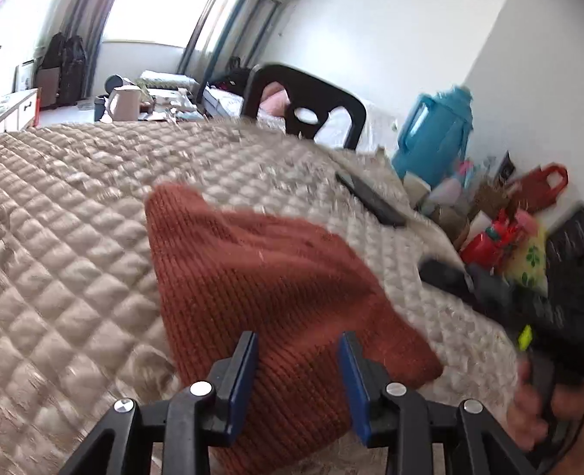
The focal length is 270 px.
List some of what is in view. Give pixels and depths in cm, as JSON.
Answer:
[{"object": "rust knit garment", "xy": [275, 299], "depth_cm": 13.4}, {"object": "dark phone", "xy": [372, 200], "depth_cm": 45.0}]

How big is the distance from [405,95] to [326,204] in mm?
2015

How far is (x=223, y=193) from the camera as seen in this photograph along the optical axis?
0.299 m

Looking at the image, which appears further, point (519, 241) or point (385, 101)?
point (385, 101)

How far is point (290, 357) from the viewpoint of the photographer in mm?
113

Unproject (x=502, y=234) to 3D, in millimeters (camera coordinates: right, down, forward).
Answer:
(424, -21, 417)

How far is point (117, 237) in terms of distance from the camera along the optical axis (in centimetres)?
18.2

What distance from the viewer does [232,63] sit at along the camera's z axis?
10.628ft

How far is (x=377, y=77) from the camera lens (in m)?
2.002

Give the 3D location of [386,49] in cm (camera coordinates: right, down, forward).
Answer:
(83.7, -175.0, 188.2)

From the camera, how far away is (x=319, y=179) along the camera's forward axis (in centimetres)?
45.9

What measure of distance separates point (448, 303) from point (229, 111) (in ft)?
7.490

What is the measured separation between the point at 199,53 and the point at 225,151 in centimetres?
381.8

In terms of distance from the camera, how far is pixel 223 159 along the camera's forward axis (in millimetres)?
377

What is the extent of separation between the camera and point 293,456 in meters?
0.083

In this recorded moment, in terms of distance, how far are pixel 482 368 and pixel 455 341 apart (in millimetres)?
52

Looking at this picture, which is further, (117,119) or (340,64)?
(340,64)

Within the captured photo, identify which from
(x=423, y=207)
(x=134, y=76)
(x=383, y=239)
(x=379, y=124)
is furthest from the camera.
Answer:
(x=134, y=76)
